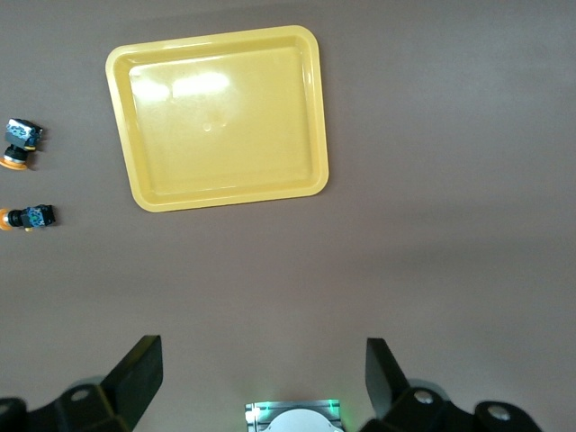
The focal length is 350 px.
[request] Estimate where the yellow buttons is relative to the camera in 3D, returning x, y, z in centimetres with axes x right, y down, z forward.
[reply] (-44.3, -12.3, 56.5)
